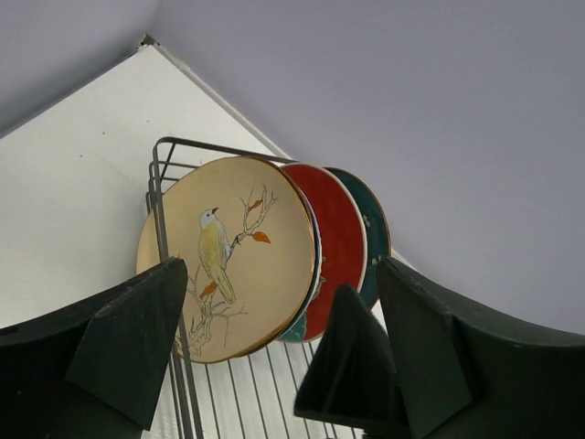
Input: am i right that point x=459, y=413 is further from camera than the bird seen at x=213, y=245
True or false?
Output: False
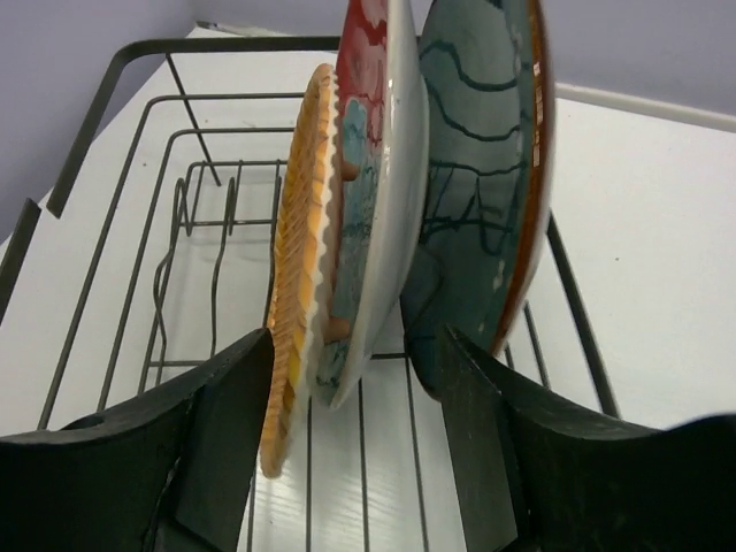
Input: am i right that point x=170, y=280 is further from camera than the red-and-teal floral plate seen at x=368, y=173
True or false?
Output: True
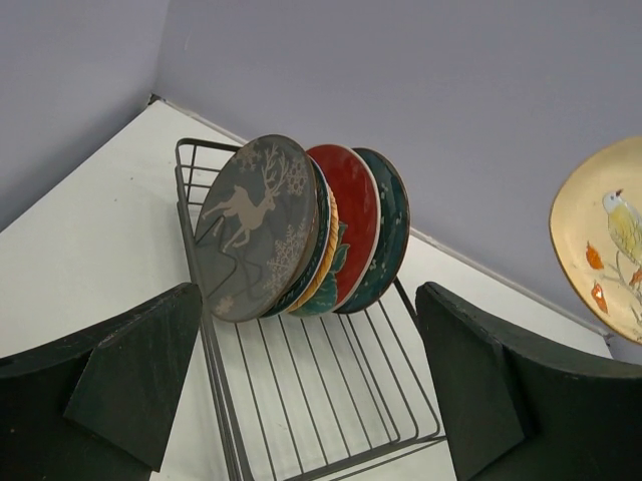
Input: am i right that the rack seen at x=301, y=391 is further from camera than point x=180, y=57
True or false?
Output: False
